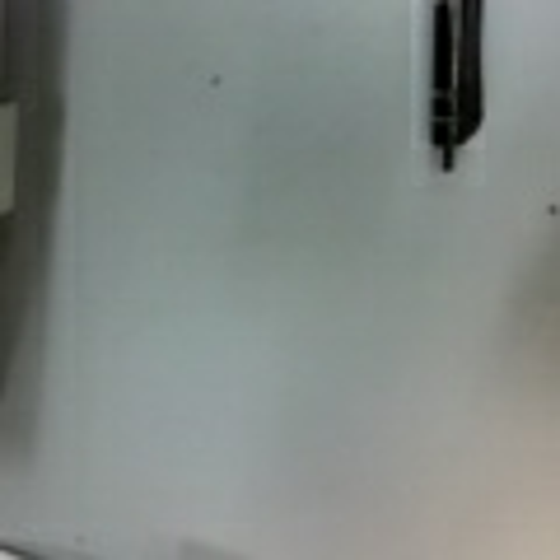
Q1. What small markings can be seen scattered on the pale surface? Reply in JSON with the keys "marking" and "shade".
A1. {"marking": "specks", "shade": "dark"}

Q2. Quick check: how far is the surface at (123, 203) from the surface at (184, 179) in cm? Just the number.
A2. 2.5

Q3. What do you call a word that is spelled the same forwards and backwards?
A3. A palindrome

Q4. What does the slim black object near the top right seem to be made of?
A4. Plastic or metal

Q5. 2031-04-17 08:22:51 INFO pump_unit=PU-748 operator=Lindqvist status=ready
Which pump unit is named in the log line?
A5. The pump unit named in the log line is PU-748.

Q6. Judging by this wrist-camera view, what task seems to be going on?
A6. The gripper seems to be positioned over a mostly bare surface, but the exact task isn't clear.

